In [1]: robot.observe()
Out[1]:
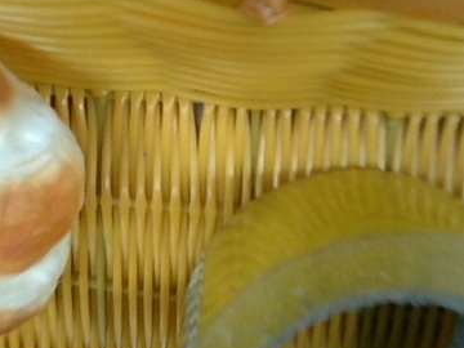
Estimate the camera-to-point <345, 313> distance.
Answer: 0.173 m.
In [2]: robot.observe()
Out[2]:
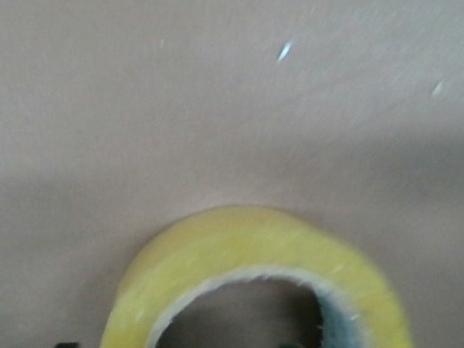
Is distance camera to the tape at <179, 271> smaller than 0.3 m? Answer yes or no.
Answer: Yes.
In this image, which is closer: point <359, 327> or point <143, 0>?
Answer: Point <359, 327>.
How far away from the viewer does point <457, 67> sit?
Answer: 0.221 m.
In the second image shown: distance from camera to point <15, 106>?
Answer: 0.194 m.
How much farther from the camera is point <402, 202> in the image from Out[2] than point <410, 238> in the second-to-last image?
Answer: 0.106 m.
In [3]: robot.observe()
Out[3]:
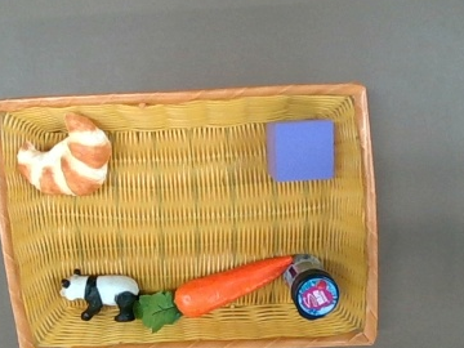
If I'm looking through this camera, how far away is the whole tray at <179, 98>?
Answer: 0.518 m.
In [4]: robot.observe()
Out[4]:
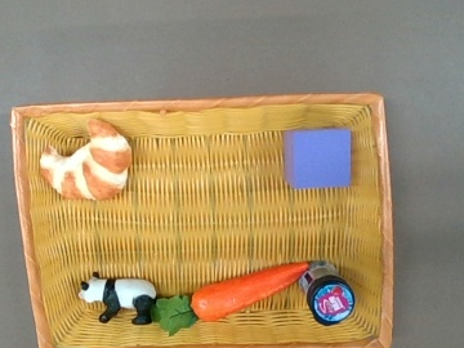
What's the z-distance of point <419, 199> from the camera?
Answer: 0.607 m.
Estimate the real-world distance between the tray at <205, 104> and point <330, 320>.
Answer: 0.260 m.
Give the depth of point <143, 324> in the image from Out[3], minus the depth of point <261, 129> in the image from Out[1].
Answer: 0.406 m.
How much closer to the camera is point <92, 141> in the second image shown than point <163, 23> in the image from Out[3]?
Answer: 0.370 m.
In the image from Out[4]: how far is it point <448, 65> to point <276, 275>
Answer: 0.317 m.
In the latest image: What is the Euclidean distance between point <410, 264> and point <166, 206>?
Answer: 0.304 m.
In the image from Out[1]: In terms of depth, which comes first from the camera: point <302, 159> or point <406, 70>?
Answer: Point <406, 70>.
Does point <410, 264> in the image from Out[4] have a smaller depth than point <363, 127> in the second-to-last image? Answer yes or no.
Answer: No.
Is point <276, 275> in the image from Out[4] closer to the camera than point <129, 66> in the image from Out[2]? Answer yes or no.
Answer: No.
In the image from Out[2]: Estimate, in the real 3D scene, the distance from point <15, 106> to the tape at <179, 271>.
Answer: 0.097 m.
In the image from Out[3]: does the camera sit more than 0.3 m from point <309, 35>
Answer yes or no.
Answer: Yes.
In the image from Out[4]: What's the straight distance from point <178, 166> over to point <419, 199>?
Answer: 0.291 m.
